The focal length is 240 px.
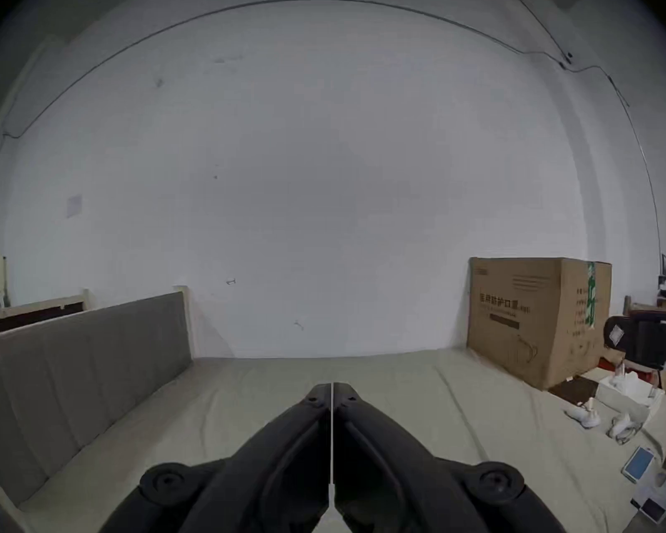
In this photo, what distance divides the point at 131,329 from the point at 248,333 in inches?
22.87

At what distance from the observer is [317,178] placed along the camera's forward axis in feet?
3.672

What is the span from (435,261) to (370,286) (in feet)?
1.234

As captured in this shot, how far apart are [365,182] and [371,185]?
0.034 meters

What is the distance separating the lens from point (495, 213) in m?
1.178

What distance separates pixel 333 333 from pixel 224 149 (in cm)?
112.3

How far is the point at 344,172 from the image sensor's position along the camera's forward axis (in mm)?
1126

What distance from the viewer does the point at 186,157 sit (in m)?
1.073

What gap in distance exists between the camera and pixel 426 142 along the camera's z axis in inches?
45.08

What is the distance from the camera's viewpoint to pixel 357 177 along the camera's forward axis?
113.0 centimetres

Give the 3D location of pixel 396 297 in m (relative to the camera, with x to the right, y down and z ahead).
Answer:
(0.318, 0.153, 1.147)

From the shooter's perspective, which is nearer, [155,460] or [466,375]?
[155,460]

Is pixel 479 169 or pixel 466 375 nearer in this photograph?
pixel 466 375

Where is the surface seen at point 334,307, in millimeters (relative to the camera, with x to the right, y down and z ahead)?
(6, 198, 1128)

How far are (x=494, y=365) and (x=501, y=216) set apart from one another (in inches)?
34.00

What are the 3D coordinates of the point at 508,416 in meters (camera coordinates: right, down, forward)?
(0.536, 0.436, 0.481)

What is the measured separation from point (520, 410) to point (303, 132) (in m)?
1.497

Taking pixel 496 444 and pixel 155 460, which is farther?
pixel 496 444

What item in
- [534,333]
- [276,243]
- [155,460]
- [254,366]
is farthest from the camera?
[276,243]

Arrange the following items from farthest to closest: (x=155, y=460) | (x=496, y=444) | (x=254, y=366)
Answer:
(x=254, y=366), (x=496, y=444), (x=155, y=460)

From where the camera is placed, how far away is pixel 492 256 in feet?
3.884

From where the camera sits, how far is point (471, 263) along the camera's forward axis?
1.171 meters

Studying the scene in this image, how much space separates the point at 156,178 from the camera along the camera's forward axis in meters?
1.060
